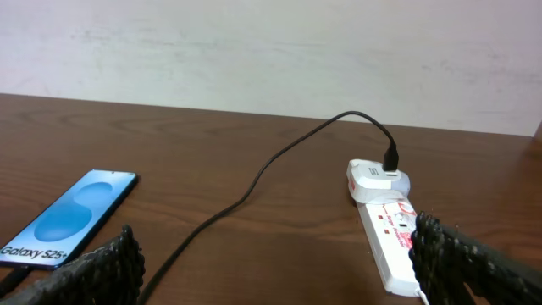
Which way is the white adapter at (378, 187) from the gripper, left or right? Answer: right
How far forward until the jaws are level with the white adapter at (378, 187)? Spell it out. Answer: two hundred nine millimetres
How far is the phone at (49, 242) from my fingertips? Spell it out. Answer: three hundred three millimetres
